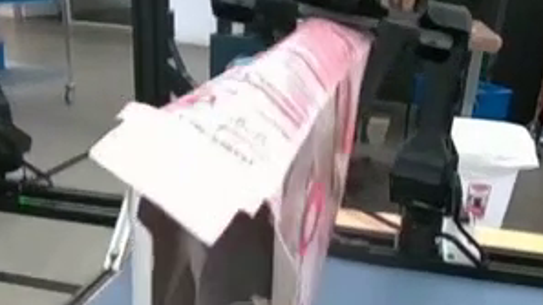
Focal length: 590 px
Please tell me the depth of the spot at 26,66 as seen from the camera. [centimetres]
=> 510.4 cm
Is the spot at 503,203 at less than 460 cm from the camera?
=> yes
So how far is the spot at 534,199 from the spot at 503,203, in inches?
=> 37.3 in
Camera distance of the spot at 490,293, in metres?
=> 0.694 m
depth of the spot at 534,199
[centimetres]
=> 329.7 cm
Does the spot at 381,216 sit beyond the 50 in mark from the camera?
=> no
